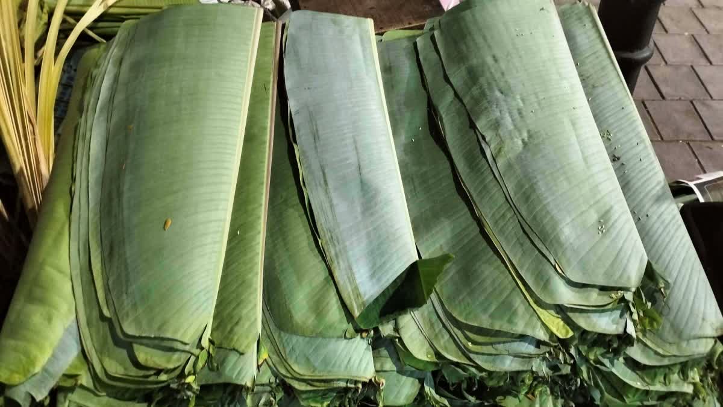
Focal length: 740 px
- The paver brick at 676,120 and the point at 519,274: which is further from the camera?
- the paver brick at 676,120
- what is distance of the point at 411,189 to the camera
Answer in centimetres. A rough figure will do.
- 94 centimetres
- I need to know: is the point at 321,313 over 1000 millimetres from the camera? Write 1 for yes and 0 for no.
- 0
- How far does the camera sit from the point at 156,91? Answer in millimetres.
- 909 millimetres
